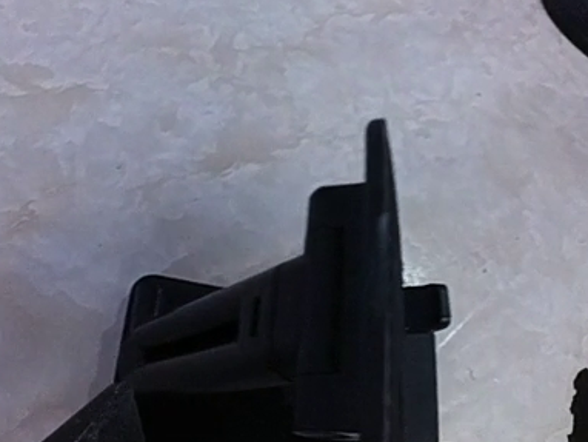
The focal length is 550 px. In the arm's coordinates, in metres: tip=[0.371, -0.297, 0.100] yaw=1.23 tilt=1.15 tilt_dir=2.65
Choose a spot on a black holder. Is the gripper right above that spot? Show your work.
Black holder: at (320, 333)
Where the gripper would land: (357, 414)
Gap right in the image: about -0.012 m
Gap up in the image: about 0.012 m
Image right, in the arm's axes = (cos(yaw), sin(yaw)) = (cos(1.23), sin(1.23)) = (0.334, 0.942)
Image up, in the arm's axes = (-sin(yaw), cos(yaw)) = (-0.942, 0.334)
Move = gap right * image right + gap up * image up = -0.012 * (0.334, 0.942) + 0.012 * (-0.942, 0.334) = (-0.015, -0.007) m
Target = tip + move = (0.371, -0.297) + (-0.015, -0.007) = (0.356, -0.304) m
Distance to move = sqrt((-0.015)^2 + (-0.007)^2) = 0.017 m
Lined up (within 0.02 m)? 0.017 < 0.02, so yes
